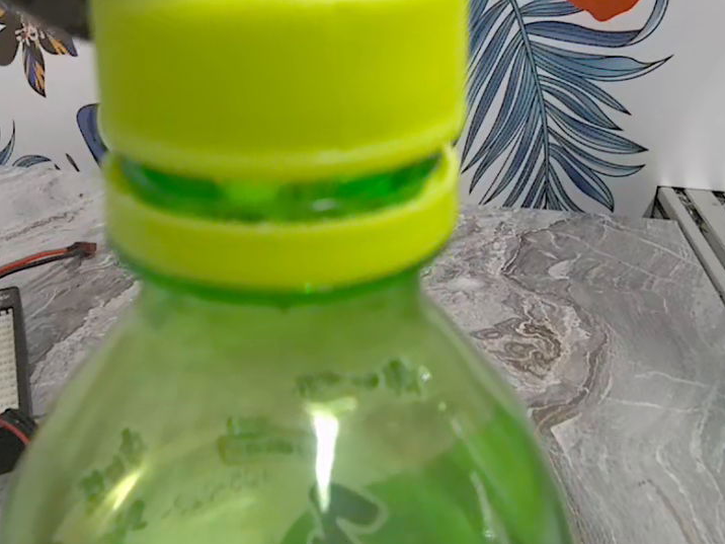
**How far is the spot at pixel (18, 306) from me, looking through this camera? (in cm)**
37.9 centimetres

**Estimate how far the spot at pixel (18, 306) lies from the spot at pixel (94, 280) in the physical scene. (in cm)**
6.5 centimetres

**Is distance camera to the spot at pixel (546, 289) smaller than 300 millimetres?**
Nope

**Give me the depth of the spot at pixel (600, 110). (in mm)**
598 millimetres

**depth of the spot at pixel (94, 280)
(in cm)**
43.9 centimetres

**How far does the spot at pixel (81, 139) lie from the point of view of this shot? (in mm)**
696 millimetres

